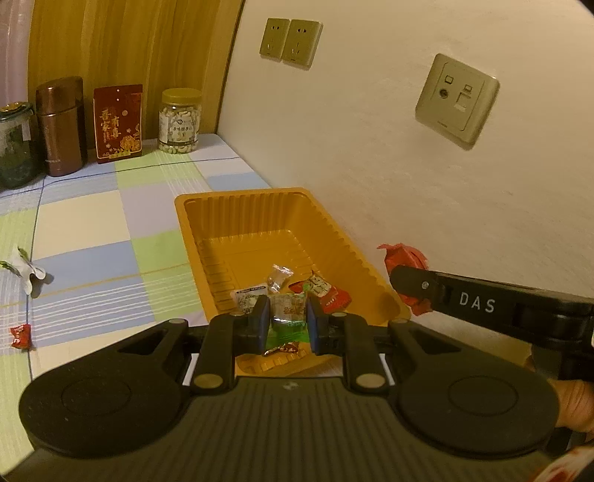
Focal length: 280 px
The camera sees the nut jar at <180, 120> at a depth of 53.0cm.
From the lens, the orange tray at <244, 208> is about 40.4cm away.
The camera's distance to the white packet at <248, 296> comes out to 30.9cm.
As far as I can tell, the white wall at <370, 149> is 35.7cm from the camera.
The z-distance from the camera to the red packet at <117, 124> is 45.4cm.
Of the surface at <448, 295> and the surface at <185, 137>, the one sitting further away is the surface at <185, 137>.
